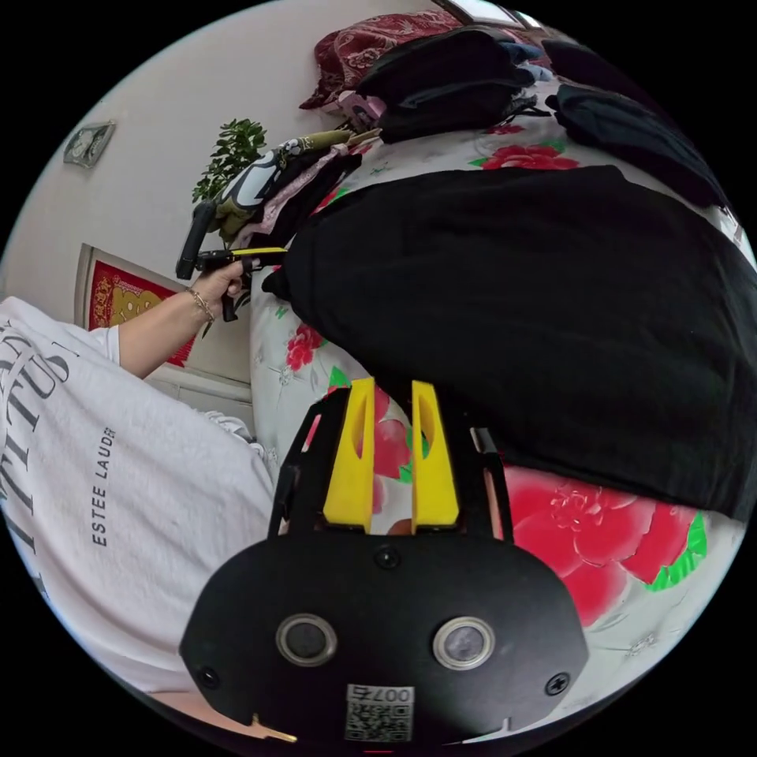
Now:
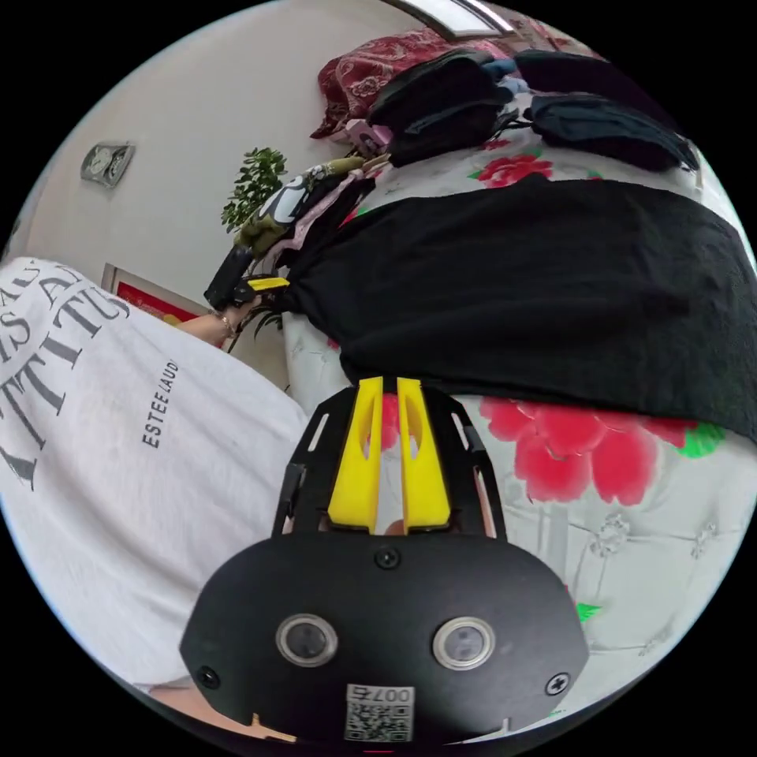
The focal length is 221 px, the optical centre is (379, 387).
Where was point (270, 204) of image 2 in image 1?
[234, 184]
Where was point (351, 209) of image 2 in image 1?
[331, 189]
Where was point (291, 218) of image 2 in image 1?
[258, 199]
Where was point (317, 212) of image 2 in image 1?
[291, 191]
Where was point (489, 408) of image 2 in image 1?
hidden
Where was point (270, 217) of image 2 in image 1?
[233, 200]
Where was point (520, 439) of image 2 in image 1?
hidden
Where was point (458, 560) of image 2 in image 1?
on the gripper
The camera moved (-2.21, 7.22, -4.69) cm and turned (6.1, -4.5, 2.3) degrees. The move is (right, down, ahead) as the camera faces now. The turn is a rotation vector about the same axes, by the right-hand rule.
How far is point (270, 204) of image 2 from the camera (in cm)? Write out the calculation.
Same point in image 1: (234, 184)
Lens distortion: too large to triangulate
Depth ≈ 37.9 cm
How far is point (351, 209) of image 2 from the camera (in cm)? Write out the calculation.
Same point in image 1: (331, 189)
Lens distortion: too large to triangulate
Depth ≈ 51.9 cm
